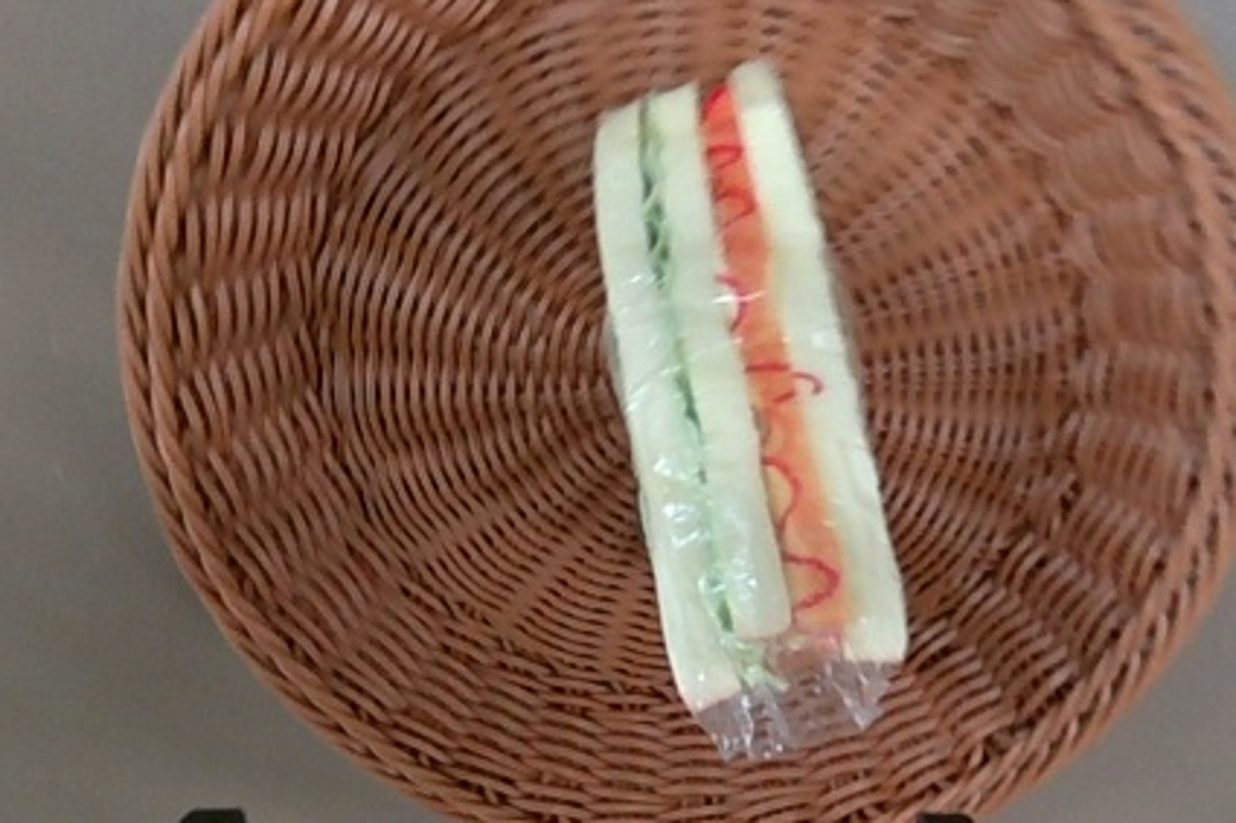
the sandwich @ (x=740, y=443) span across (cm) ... 5
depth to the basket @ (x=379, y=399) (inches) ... 13
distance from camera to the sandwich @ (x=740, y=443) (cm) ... 24
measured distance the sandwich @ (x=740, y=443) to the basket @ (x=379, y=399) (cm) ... 14
